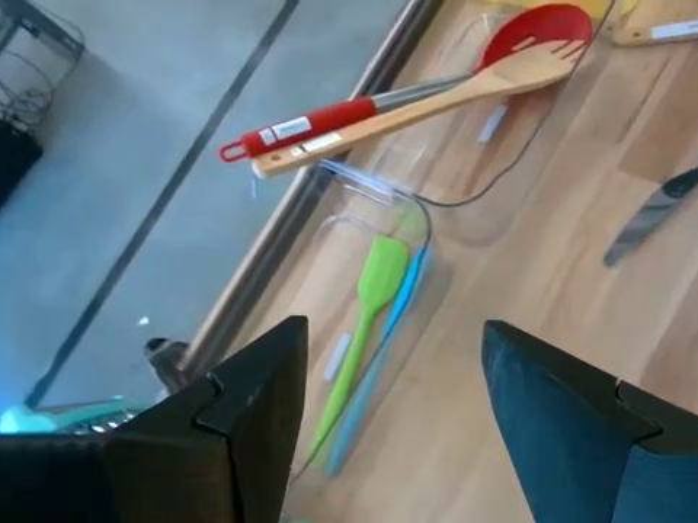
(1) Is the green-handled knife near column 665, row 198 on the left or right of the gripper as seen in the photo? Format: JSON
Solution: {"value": "right"}
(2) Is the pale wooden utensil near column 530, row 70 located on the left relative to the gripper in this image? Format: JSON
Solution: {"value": false}
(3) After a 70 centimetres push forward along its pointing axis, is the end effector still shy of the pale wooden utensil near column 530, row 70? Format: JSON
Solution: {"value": false}
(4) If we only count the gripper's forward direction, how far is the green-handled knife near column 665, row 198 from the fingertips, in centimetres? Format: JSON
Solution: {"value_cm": 25.7}
